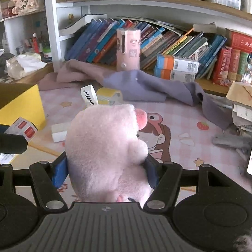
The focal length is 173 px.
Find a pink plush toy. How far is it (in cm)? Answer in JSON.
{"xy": [108, 145], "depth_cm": 11.4}
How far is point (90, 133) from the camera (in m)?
0.12
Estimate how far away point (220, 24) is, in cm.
53.2
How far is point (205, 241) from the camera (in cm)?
3.5
